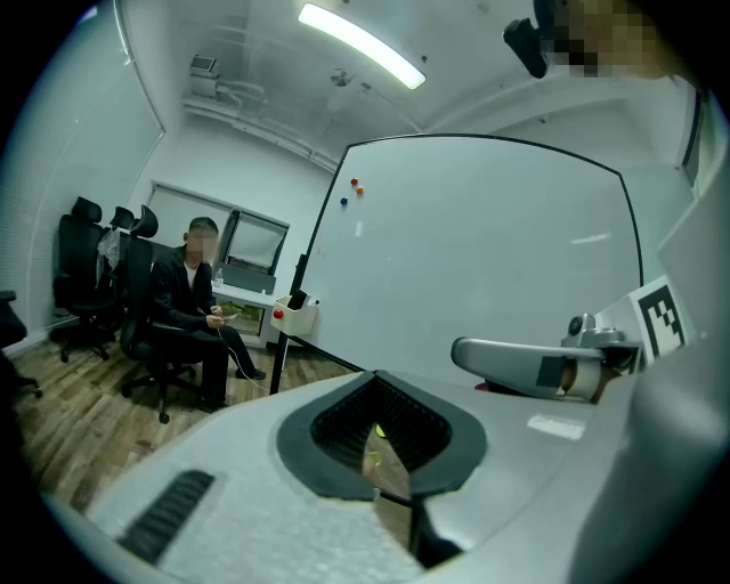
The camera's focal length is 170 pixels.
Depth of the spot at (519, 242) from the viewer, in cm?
~34.4 cm.

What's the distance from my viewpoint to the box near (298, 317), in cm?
~51.4 cm.

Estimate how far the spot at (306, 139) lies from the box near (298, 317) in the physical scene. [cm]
~263.7 cm.

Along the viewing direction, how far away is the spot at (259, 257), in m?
~2.280 m.

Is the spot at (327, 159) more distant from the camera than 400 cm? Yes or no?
No.

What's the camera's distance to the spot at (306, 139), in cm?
~184.4 cm.

